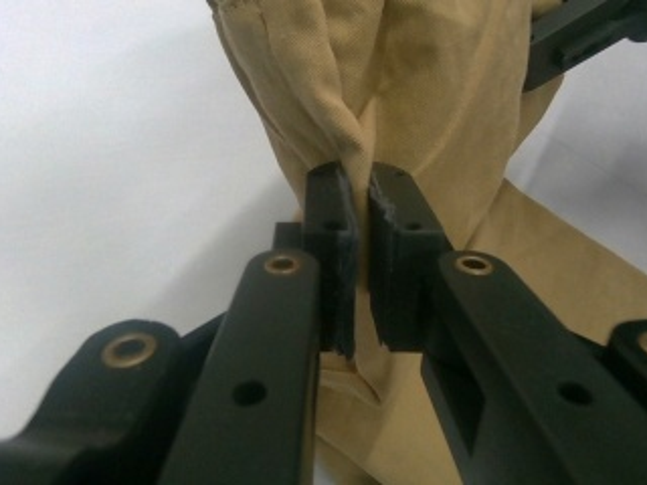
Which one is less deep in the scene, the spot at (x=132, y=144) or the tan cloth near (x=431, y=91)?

tan cloth near (x=431, y=91)

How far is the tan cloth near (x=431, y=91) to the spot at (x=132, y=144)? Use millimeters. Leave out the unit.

150

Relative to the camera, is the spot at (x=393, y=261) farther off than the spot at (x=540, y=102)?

No

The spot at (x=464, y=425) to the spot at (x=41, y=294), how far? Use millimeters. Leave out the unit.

157

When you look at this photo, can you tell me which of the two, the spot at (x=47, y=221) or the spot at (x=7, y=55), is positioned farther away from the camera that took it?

spot at (x=7, y=55)

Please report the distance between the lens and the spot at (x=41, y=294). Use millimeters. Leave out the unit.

161

